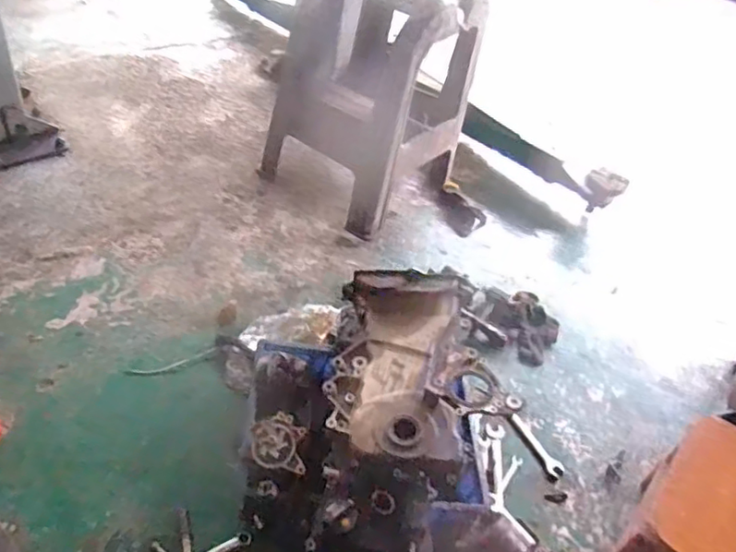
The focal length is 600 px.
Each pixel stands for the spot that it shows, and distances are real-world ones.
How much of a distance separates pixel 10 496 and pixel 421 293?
0.85 metres

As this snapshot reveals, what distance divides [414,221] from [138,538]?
1.11 metres

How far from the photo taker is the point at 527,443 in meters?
1.32

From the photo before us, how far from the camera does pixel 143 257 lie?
58.47 inches

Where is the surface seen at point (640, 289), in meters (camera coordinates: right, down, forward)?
(0.724, 0.033, 1.771)

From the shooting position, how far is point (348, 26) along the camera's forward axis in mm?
1962

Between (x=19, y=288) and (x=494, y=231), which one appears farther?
(x=494, y=231)

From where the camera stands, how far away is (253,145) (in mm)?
1923

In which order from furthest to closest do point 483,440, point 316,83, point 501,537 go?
point 316,83 > point 483,440 > point 501,537

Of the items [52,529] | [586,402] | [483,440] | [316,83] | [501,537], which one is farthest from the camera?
[316,83]

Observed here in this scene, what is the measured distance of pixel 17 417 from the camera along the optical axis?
1108 mm

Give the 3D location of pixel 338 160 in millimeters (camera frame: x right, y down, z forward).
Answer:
(-92, -333, 1716)

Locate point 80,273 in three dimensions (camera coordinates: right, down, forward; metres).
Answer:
(-0.710, -0.006, 1.397)

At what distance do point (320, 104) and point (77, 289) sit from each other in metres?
0.82

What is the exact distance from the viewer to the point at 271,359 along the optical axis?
1.16 metres

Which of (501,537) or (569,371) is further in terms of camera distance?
(569,371)

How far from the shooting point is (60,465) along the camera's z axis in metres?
1.06

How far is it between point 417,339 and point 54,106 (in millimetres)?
1494

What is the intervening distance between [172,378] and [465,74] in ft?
3.71

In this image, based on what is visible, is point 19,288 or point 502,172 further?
point 502,172

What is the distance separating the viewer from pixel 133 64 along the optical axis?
6.886ft

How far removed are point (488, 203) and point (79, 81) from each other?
1.45 metres

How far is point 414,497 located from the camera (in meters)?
0.98
